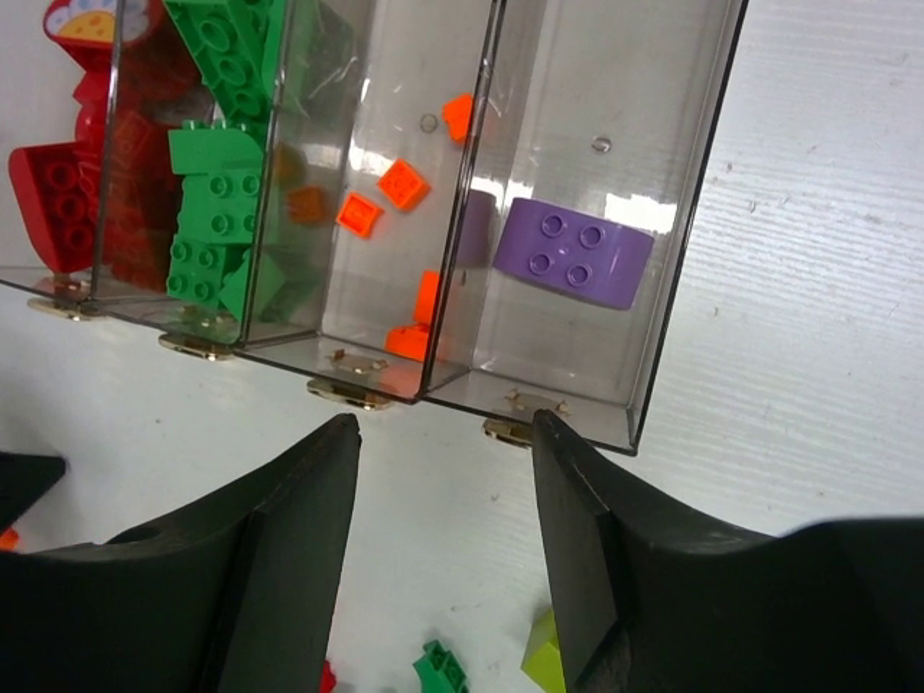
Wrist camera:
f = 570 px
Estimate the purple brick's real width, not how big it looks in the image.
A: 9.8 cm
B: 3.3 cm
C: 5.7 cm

B

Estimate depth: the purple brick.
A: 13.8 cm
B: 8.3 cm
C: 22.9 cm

C

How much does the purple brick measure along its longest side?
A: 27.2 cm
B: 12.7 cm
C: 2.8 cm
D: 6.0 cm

D

